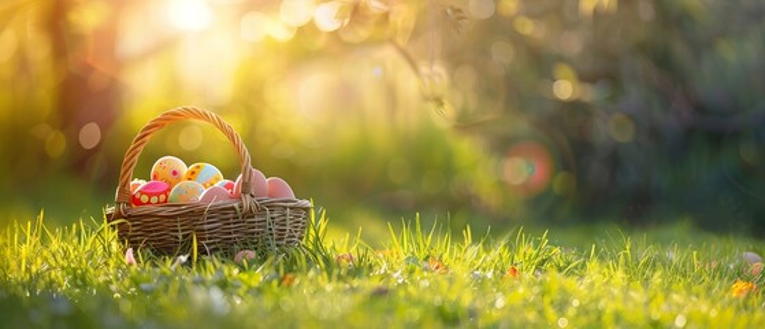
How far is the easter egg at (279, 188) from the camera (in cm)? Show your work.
Edges: (267, 194), (294, 194)
True size: about 11.0 cm
Size in the image = 294 - 267 = 27 px
Focal length: about 1020 px
Depth = focal length * true size / size in the image = 1020 * 11.0 / 27 = 415.6 cm
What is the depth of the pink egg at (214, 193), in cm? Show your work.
Edges: (198, 199), (231, 194)
True size: about 12.2 cm
Size in the image = sqrt((231 - 198)^2 + (199 - 194)^2) = 33 px
Depth = focal length * true size / size in the image = 1020 * 12.2 / 33 = 377.1 cm
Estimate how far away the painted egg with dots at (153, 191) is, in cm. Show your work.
Edges: (132, 194), (169, 192)
True size: about 14.4 cm
Size in the image = sqrt((169 - 132)^2 + (194 - 192)^2) = 37 px
Depth = focal length * true size / size in the image = 1020 * 14.4 / 37 = 397.0 cm
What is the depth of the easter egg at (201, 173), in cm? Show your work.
Edges: (188, 167), (221, 180)
True size: about 14.6 cm
Size in the image = sqrt((221 - 188)^2 + (180 - 167)^2) = 35 px
Depth = focal length * true size / size in the image = 1020 * 14.6 / 35 = 425.5 cm
